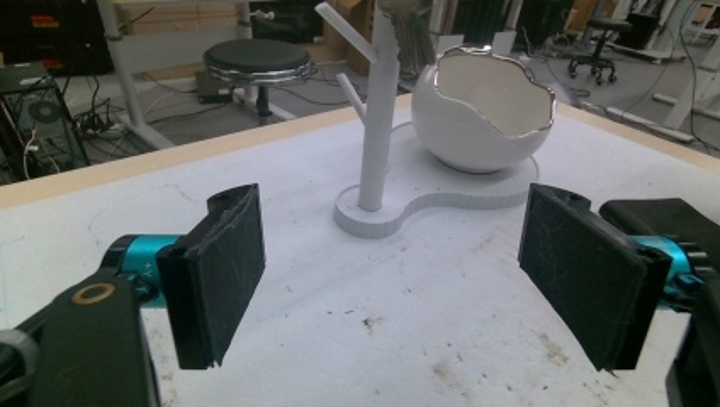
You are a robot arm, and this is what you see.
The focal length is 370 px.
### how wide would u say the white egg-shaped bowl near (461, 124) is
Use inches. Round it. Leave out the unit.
5

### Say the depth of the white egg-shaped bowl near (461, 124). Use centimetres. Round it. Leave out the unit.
32

